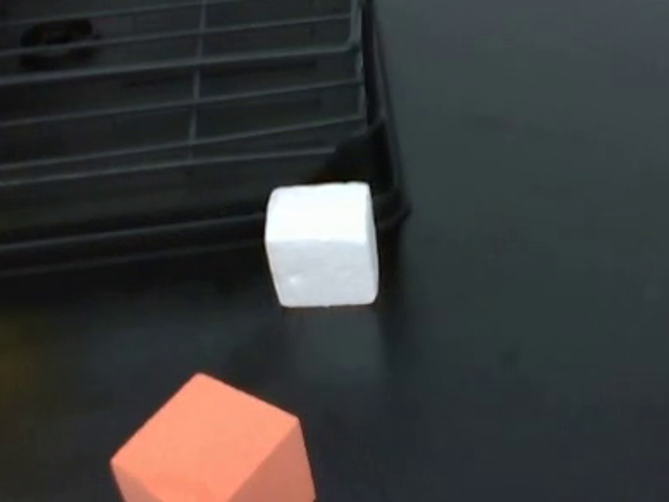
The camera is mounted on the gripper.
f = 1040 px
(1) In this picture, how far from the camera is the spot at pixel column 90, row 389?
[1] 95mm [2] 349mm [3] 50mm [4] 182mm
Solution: [2]
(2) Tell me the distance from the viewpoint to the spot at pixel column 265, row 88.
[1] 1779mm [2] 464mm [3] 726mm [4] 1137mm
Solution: [2]
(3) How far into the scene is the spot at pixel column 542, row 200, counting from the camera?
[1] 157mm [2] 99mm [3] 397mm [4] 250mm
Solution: [3]
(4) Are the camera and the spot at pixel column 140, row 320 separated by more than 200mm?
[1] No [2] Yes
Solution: [2]
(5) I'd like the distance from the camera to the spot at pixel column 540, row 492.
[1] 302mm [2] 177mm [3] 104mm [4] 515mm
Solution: [1]
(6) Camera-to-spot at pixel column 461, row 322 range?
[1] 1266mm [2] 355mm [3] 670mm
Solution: [2]
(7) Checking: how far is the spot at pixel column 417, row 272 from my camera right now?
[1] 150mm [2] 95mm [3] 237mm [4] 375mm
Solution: [4]
